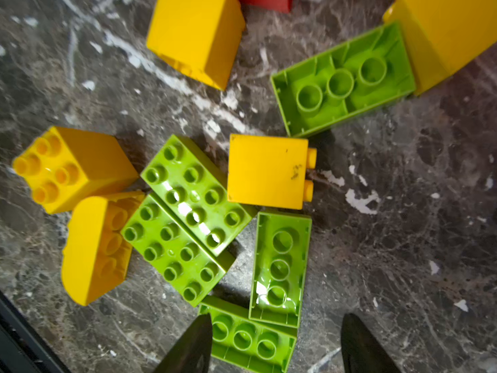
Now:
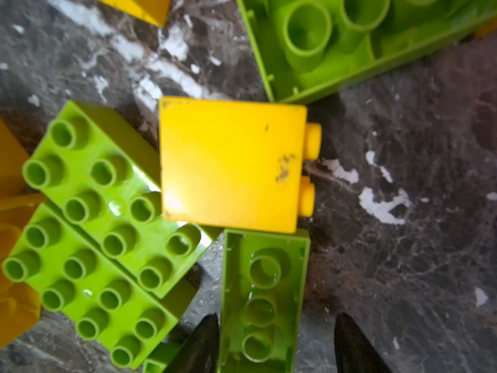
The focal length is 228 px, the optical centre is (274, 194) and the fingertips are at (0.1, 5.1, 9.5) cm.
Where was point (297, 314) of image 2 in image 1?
[303, 271]
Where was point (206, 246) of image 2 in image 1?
[246, 222]
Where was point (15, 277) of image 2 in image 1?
[128, 239]
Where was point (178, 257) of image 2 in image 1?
[230, 227]
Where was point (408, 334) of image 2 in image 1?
[383, 295]
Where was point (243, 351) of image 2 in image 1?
[267, 299]
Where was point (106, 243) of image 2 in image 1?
[188, 217]
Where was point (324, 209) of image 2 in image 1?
[322, 203]
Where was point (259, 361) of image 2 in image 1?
[277, 306]
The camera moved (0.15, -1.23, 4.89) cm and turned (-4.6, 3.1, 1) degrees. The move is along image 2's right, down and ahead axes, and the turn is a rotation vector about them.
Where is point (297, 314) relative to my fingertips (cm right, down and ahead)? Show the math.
Match in image 1: (303, 271)
Lens distortion: small
Corrected for the turn = (303, 271) rotated by (4.6, -3.1, -1) degrees = (291, 250)
Shift in y = 250 - 314 = -64 px
Pixels from centre = 250 - 194 = 56 px
Depth = (focal length * move down - pixels from centre * move ahead) / shift = (228 * (-1.23) - 56 * 4.89) / (-64) = (-280.44 - 273.84) / (-64) = -554.28 / (-64) = 8.7 cm
Right of the camera ≈ 0.9 cm
Down from the camera ≈ 4.3 cm
From the fingertips = (right, down, depth) - fingertips = (0.9, 4.3, 8.7) - (0.1, 5.1, 9.5) = (0.8, -0.8, -0.8) cm
Between the fingers? maybe
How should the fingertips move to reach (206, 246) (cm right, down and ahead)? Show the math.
Match in image 1: (246, 222)
Lens distortion: small
Corrected for the turn = (246, 222) rotated by (4.6, -3.1, -1) degrees = (234, 204)
Shift in y = 204 - 246 = -42 px
Pixels from centre = 204 - 194 = 10 px
Depth = (focal length * move down - pixels from centre * move ahead) / shift = (228 * (-1.23) - 10 * 4.89) / (-42) = (-280.44 - 48.9) / (-42) = -329.34 / (-42) = 7.8 cm
Right of the camera = (x - centre x) * depth / focal length = (206 - 274) * 7.8 / 228 = -2.3 cm
Down from the camera = (y - centre y) * depth / focal length = (246 - 194) * 7.8 / 228 = 1.8 cm
From the fingertips = (right, down, depth) - fingertips = (-2.3, 1.8, 7.8) - (0.1, 5.1, 9.5) = (-2.4, -3.3, -1.7) cm
Between the fingers? no
